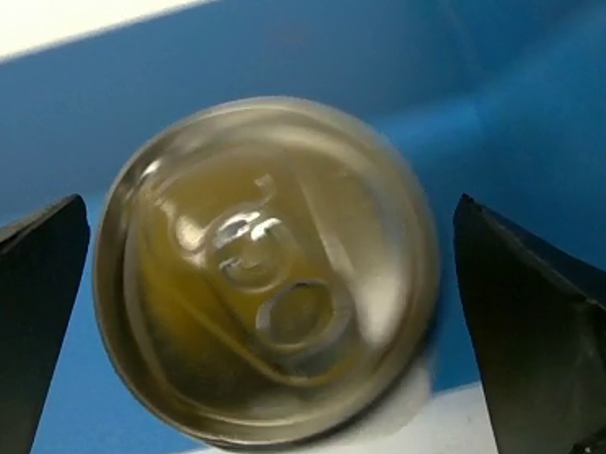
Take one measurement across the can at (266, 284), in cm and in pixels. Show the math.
True span ≈ 5.7 cm
Opposite edges: (266, 98), (266, 448)
Span in the image = 448 - 98 = 350 px
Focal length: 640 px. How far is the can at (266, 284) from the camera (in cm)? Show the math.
Distance = focal length × true span / span in the image = 640 × 5.7 / 350 = 10.4 cm
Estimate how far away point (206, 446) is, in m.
0.238
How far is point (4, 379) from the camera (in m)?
0.109
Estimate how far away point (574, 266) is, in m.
0.101
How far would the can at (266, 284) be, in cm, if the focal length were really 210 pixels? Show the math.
Distance = focal length × true span / span in the image = 210 × 5.7 / 350 = 3.4 cm
